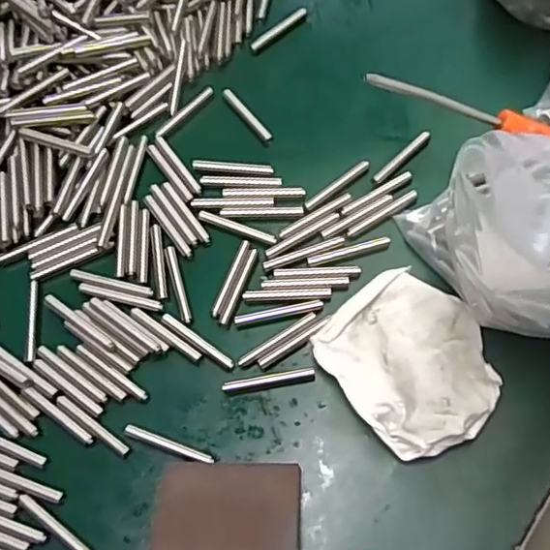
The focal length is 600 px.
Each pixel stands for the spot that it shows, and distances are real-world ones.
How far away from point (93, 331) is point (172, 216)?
9.9cm

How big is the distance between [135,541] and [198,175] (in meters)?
0.26

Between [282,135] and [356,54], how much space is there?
0.337ft

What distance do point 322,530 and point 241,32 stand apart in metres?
0.40

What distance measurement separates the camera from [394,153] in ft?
1.50

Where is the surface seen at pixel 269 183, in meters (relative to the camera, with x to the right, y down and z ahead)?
(-0.001, -0.062, 0.453)

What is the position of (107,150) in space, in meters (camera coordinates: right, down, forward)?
(-0.118, -0.086, 0.475)

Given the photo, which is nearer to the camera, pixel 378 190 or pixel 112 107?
pixel 378 190

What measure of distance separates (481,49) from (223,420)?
367 millimetres

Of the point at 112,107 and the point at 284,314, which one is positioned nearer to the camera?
the point at 284,314

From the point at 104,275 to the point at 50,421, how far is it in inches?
4.09

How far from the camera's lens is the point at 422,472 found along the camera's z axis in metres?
0.34

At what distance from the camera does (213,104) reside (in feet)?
1.63

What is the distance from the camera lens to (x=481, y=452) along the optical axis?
0.34 meters

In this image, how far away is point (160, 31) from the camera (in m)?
0.53

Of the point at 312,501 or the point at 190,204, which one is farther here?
the point at 190,204

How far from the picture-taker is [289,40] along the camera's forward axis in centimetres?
52.6

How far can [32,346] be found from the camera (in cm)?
41.3

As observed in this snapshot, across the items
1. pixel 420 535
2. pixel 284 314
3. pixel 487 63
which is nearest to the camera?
pixel 420 535

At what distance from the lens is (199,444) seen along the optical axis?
37.0cm

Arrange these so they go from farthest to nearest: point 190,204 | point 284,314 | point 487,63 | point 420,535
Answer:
point 487,63 > point 190,204 > point 284,314 > point 420,535

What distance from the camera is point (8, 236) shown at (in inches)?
17.87

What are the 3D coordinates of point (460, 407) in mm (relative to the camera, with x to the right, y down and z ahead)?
(109, 78, 336)
